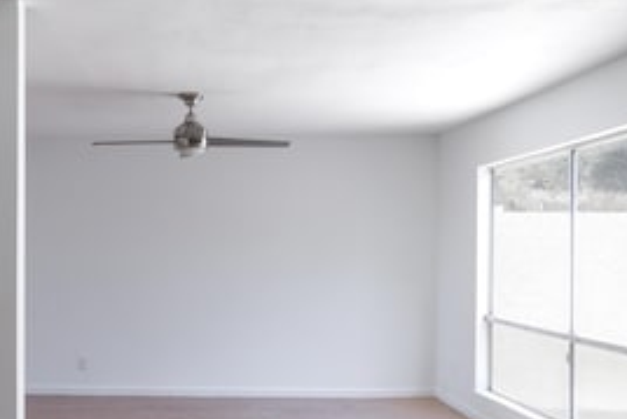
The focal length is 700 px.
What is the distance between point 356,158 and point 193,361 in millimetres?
2528

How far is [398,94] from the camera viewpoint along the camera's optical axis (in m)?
5.20

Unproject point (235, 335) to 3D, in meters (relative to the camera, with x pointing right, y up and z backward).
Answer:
(-0.78, -1.23, -6.70)

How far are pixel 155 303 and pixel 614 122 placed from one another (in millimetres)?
4062

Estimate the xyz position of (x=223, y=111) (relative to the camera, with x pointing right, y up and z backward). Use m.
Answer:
(-0.74, 0.77, -5.56)

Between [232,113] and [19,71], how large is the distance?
283cm

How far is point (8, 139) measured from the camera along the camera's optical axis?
2871mm

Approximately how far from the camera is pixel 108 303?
6494 millimetres

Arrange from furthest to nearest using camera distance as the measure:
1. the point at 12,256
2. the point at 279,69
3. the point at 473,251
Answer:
the point at 473,251 > the point at 279,69 > the point at 12,256

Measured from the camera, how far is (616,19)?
370 centimetres

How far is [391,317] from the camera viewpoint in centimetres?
701

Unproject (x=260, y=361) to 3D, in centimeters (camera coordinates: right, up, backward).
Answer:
(-53, -148, -673)

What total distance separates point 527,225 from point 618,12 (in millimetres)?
2488

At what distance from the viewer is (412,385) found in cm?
701

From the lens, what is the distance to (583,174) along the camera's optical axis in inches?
201

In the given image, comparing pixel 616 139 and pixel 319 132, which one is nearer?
pixel 616 139

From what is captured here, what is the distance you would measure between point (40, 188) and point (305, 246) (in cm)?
263

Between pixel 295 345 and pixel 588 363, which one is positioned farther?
pixel 295 345

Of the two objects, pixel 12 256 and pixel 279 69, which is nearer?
pixel 12 256

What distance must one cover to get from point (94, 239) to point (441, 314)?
340 centimetres

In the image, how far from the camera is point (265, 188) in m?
6.85

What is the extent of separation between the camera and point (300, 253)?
6875mm

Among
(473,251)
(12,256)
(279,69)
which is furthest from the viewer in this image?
(473,251)
